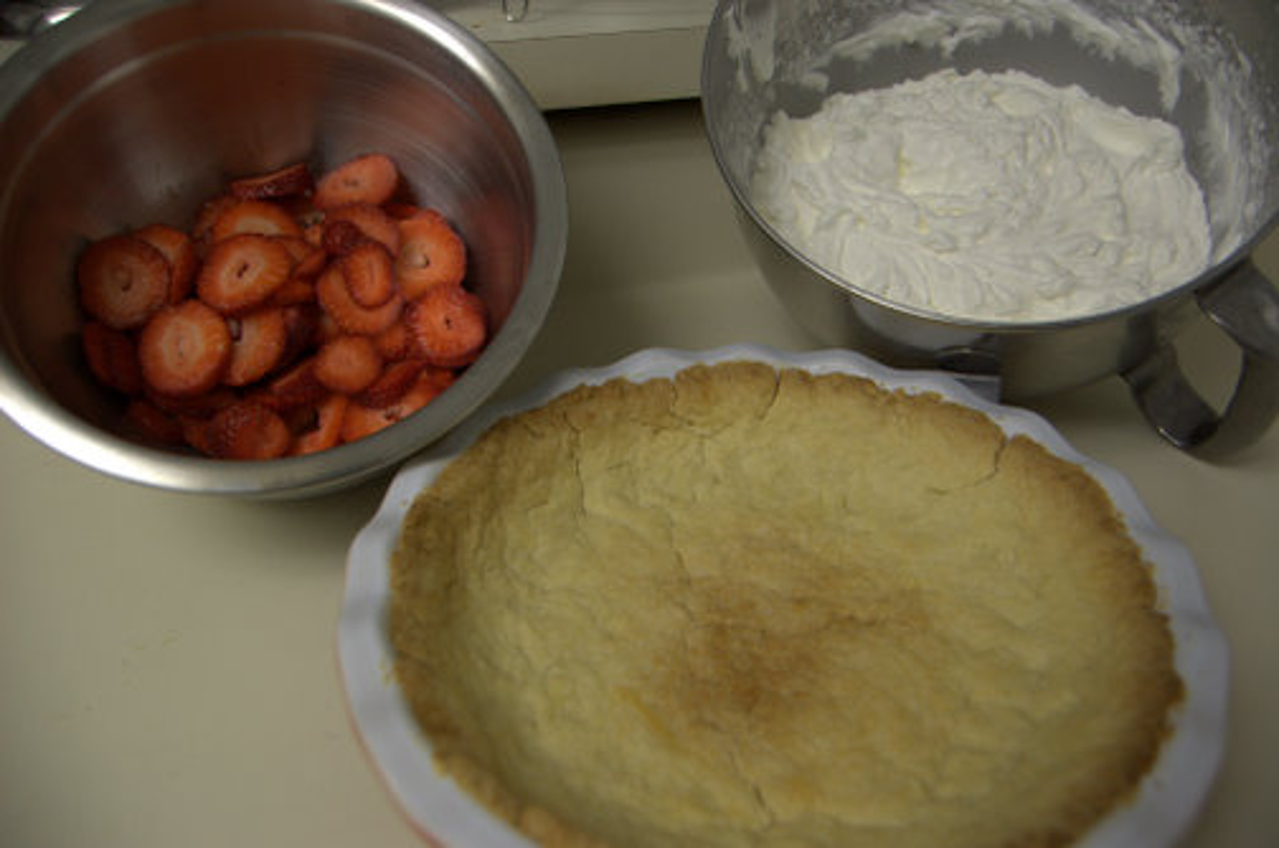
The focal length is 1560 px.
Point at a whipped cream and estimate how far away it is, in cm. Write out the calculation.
Location: (985, 199)
Edges: (757, 173), (1204, 219)
Apparent span = √((1204 - 757)² + (219 - 173)²) = 449 px
True span ≈ 18.0 cm
Depth = focal length · true span / apparent span = 1560 · 18.0 / 449 = 62.5 cm
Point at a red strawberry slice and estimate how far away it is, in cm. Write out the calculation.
Location: (123, 280)
Edges: (85, 252), (158, 311)
Apparent span = √((158 - 85)² + (311 - 252)²) = 94 px
True span ≈ 3.5 cm
Depth = focal length · true span / apparent span = 1560 · 3.5 / 94 = 58.1 cm
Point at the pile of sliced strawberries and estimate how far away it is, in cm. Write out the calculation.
Location: (280, 313)
Edges: (87, 349), (463, 283)
Apparent span = √((463 - 87)² + (349 - 283)²) = 382 px
True span ≈ 14.1 cm
Depth = focal length · true span / apparent span = 1560 · 14.1 / 382 = 57.6 cm
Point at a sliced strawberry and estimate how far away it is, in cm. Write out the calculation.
Location: (389, 412)
Edges: (343, 432), (442, 389)
Apparent span = √((442 - 343)² + (432 - 389)²) = 108 px
True span ≈ 3.9 cm
Depth = focal length · true span / apparent span = 1560 · 3.9 / 108 = 56.3 cm
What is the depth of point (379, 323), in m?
0.581
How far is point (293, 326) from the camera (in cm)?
58.0
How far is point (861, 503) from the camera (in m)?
0.557
